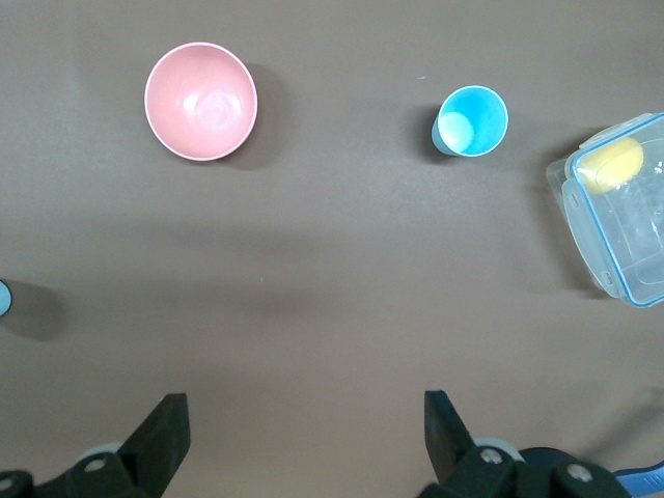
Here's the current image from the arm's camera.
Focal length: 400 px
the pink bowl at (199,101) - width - 13.1 cm
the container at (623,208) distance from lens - 46.9 cm
